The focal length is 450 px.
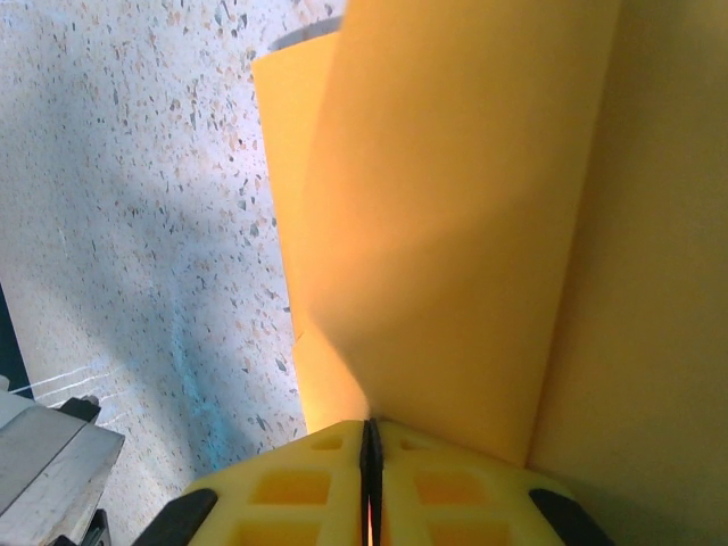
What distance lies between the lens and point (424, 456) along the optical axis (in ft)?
0.24

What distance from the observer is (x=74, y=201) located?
214 millimetres

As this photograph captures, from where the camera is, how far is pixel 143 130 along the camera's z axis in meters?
0.14

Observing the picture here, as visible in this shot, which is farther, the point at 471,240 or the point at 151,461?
the point at 151,461

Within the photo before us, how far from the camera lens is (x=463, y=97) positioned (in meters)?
0.06

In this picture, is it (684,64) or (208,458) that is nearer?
(684,64)

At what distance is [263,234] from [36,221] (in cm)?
26.3

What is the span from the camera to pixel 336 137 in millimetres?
79

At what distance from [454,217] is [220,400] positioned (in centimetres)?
11.3

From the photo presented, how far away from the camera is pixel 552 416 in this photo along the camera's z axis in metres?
0.07

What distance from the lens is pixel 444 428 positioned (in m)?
0.08

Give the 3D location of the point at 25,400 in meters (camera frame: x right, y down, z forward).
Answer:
(-0.082, 0.030, 0.106)

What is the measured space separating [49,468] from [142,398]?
0.415 feet

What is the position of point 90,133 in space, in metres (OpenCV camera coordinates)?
(-0.109, -0.057, 0.175)

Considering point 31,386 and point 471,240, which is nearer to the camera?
point 471,240

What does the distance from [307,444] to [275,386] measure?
4.4 cm

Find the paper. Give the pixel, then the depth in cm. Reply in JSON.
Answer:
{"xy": [455, 205], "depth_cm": 6.6}

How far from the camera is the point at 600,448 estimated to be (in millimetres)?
61
